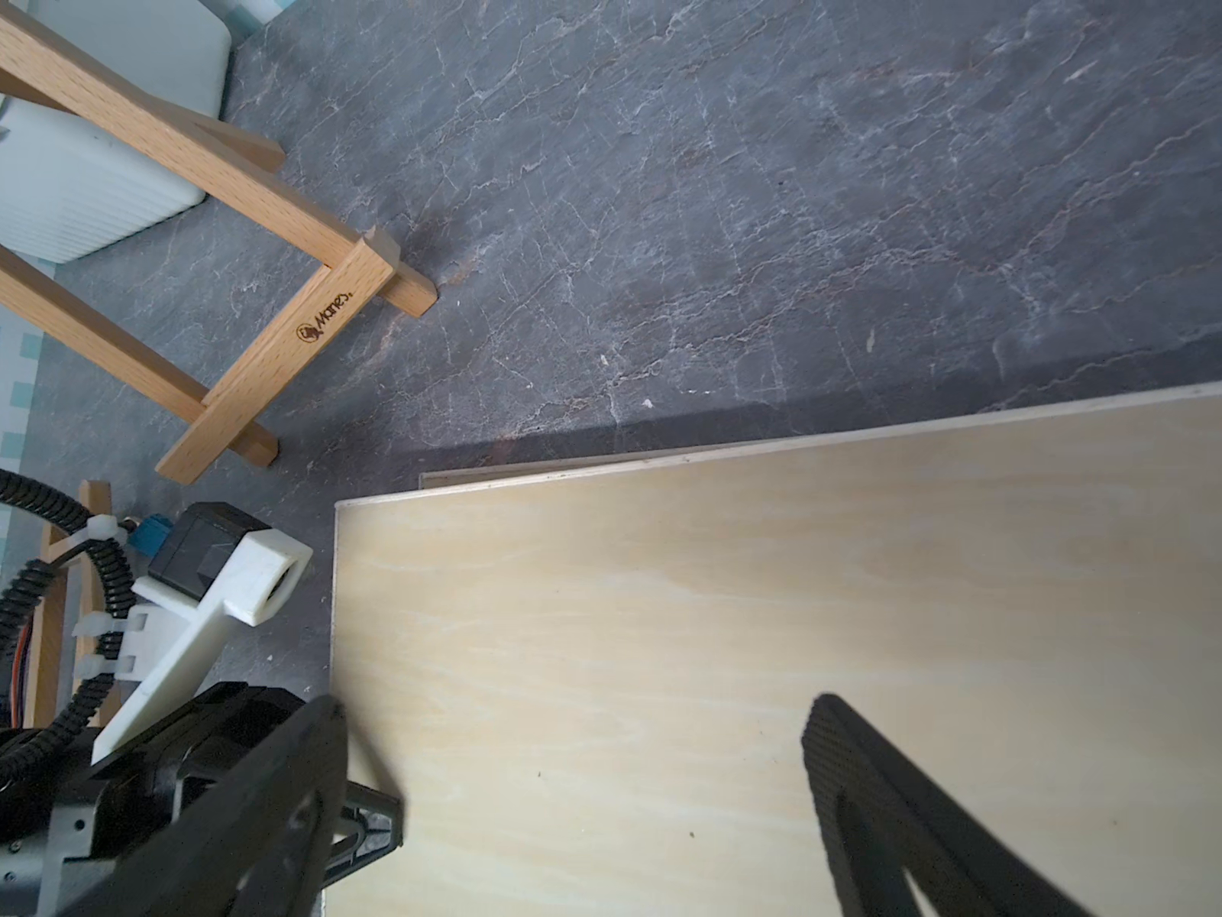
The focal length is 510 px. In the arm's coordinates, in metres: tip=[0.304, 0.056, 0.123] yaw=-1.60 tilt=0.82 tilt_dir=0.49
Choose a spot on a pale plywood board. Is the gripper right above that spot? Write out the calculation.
Pale plywood board: pixel (1046, 584)
Where the gripper would land: (716, 661)
Offset right in the image: about 0.095 m
Offset up in the image: about 0.026 m
Image right, in the arm's axes = (cos(yaw), sin(yaw)) = (cos(-1.60), sin(-1.60)) = (-0.029, -1.000)
Image up, in the arm's axes = (-sin(yaw), cos(yaw)) = (1.000, -0.029)
Move = offset right * image right + offset up * image up = 0.095 * (-0.029, -1.000) + 0.026 * (1.000, -0.029) = (0.023, -0.096) m
Goal = tip + move = (0.304, 0.056) + (0.023, -0.096) = (0.327, -0.040) m
Length of the move = sqrt(0.023^2 + (-0.096)^2) = 0.099 m
Lined up (within 0.02 m)? 0.099 >= 0.02, so no
